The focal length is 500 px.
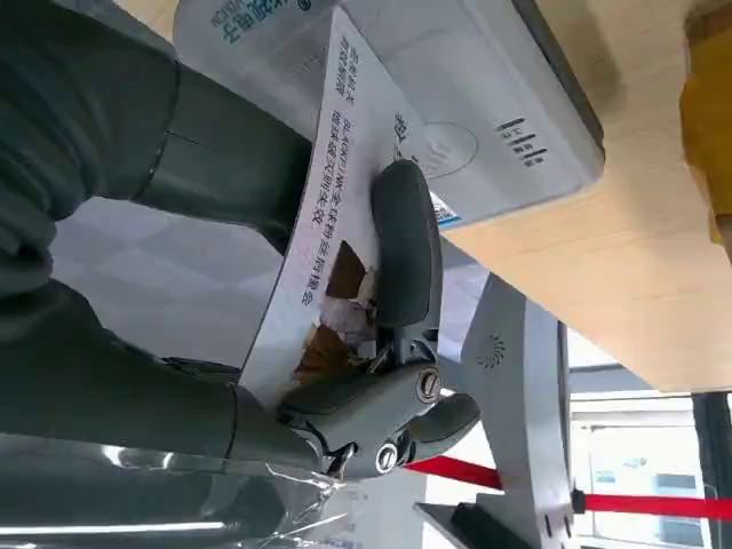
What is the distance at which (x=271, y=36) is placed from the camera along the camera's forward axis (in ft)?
0.442

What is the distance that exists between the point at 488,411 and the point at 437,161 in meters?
1.197

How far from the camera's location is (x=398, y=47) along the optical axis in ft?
0.414

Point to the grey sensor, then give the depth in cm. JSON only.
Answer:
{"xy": [458, 103], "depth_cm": 14.1}

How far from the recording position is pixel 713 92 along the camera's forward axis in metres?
0.126

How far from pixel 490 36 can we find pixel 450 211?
8.1 cm

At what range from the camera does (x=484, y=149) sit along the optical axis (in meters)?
0.158

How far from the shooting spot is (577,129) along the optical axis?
0.151 m

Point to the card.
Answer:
(337, 172)

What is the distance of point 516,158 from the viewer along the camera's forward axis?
15.9cm

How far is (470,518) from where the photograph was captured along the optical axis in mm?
1186

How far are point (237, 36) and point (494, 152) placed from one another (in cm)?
8.4

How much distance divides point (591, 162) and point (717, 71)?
0.042m

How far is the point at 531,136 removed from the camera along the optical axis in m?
0.149

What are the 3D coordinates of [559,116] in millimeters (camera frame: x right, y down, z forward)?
(58, -47, 145)

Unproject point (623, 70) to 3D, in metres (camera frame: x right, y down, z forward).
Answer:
(0.087, -0.069, 0.161)
